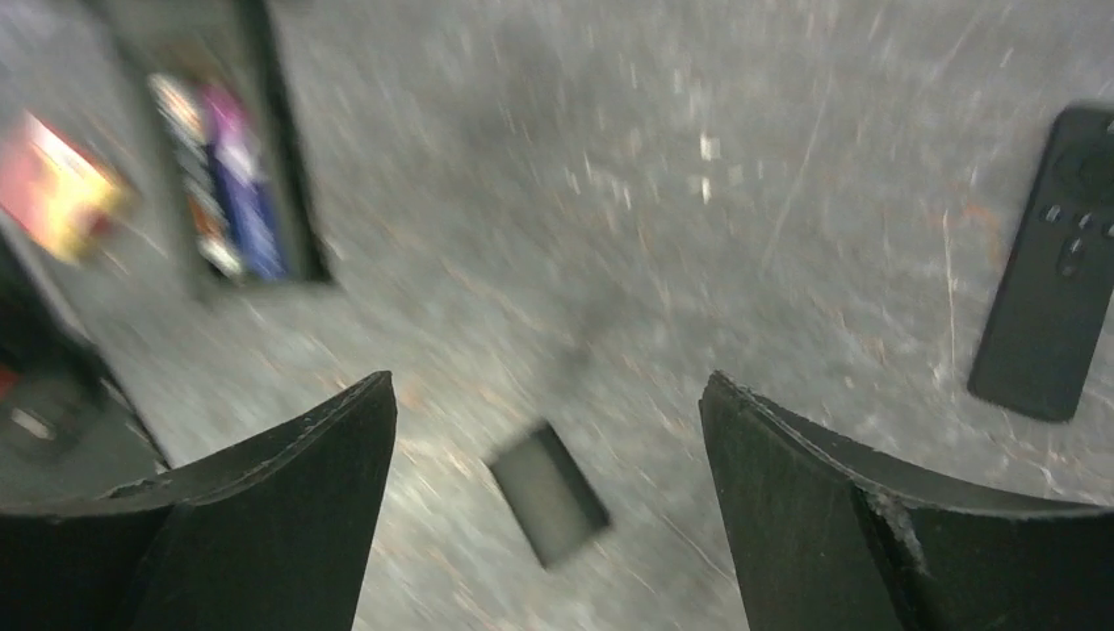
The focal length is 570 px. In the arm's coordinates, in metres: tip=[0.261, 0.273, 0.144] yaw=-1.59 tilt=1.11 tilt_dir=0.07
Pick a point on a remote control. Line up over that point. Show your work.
Remote control: at (1046, 318)
Going straight down, the gripper lands at: (601, 411)
Gap right in the picture ≈ 0.198 m
Gap up in the picture ≈ 0.039 m
Picture right, in the arm's axes = (cos(yaw), sin(yaw)) = (cos(-1.59), sin(-1.59)) = (-0.019, -1.000)
Picture up, in the arm's axes = (-sin(yaw), cos(yaw)) = (1.000, -0.019)
Move = gap right · picture right + gap up · picture up = 0.198 · (-0.019, -1.000) + 0.039 · (1.000, -0.019) = (0.035, -0.199) m
New position = tip + move = (0.261, 0.273) + (0.035, -0.199) = (0.296, 0.074) m
Length of the move = √(0.035² + (-0.199)²) = 0.202 m
Lined up before the move (within 0.02 m)? 0.202 ≥ 0.02, so no
